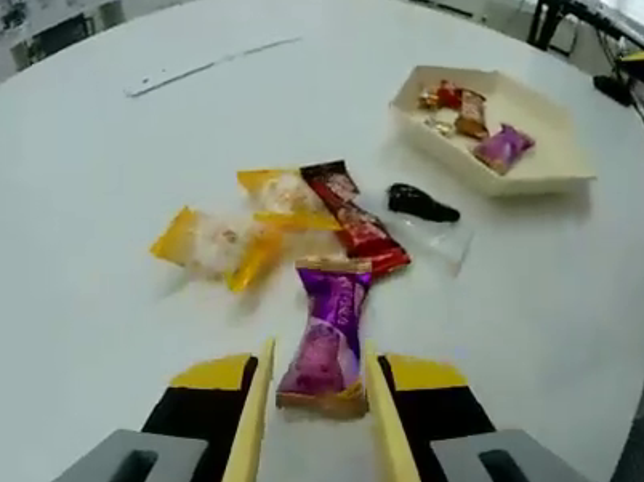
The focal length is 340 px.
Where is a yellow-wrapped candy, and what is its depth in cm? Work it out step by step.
Location: (236, 250)
Edge pixels: (205, 274), (230, 217)
Span in pixels = sqrt((230 - 205)^2 + (274 - 217)^2) = 62 px
Actual span: about 3.6 cm
Depth = focal length * actual span / span in pixels = 340 * 3.6 / 62 = 19.7 cm
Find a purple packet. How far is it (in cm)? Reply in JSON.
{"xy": [322, 381], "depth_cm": 13.4}
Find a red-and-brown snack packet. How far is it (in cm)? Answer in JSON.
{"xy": [364, 237], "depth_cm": 19.7}
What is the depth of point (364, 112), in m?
0.323
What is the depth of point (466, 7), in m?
3.619
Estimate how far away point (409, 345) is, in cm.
16.3
